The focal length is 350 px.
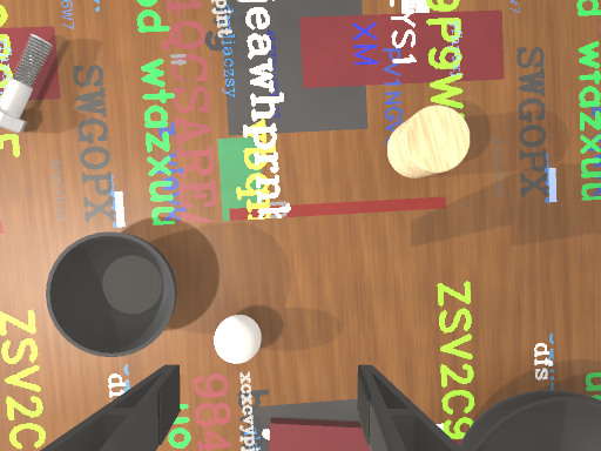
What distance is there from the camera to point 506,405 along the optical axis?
276mm

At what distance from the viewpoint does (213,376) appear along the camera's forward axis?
0.309 metres

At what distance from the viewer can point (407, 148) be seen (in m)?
0.260

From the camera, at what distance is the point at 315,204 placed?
1.006 feet

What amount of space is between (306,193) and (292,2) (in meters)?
0.164

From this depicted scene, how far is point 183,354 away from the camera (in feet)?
1.008

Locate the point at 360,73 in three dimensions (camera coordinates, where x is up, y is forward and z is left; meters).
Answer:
(0.133, 0.304, -0.053)

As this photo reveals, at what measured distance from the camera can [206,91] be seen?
29.9 cm

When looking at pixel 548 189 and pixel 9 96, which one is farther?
pixel 548 189

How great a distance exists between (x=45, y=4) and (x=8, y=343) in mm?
291

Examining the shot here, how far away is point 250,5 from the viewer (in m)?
0.298

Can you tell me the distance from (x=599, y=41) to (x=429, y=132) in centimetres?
20.2

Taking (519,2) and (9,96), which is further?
(519,2)

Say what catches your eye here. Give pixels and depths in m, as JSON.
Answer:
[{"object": "ball", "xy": [237, 338], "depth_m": 0.271}, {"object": "cylinder", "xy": [429, 142], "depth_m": 0.260}, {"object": "bolt", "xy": [22, 85], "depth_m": 0.276}, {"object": "bowl", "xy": [110, 294], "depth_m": 0.299}]

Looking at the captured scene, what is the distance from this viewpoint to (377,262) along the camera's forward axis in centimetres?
31.1

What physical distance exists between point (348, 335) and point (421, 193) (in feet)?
0.471

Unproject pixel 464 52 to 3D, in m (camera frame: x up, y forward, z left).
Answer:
(0.153, 0.306, -0.145)
